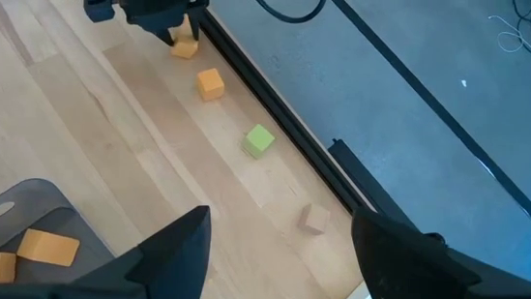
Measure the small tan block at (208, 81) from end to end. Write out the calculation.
True span ≈ 3.8 cm
Edges: (206, 71), (214, 98)
Span in pixels = √((214 − 206)² + (98 − 71)²) = 28 px
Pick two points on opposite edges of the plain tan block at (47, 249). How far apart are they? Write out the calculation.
True span ≈ 3.1 cm
Edges: (45, 261), (51, 233)
Span in pixels = √((51 − 45)² + (261 − 233)²) = 29 px
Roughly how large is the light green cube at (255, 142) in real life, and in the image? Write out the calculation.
True span ≈ 4.0 cm
Edges: (247, 152), (267, 130)
Span in pixels = √((267 − 247)² + (152 − 130)²) = 30 px
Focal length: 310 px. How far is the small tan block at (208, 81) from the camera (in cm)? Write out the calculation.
Depth = focal length × true span / span in pixels = 310 × 3.8 / 28 = 42.1 cm
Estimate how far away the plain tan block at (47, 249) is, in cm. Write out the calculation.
Depth = focal length × true span / span in pixels = 310 × 3.1 / 29 = 33.1 cm
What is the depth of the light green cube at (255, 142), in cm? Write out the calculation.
Depth = focal length × true span / span in pixels = 310 × 4.0 / 30 = 41.3 cm
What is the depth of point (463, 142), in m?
1.62
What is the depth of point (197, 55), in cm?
47.6
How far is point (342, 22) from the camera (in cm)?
171.2
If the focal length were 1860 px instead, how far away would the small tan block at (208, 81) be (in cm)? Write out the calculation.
Depth = focal length × true span / span in pixels = 1860 × 3.8 / 28 = 252.4 cm
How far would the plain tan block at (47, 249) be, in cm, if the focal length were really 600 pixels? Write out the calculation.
Depth = focal length × true span / span in pixels = 600 × 3.1 / 29 = 64.1 cm
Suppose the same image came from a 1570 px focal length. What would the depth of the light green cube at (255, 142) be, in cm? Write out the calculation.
Depth = focal length × true span / span in pixels = 1570 × 4.0 / 30 = 209.3 cm
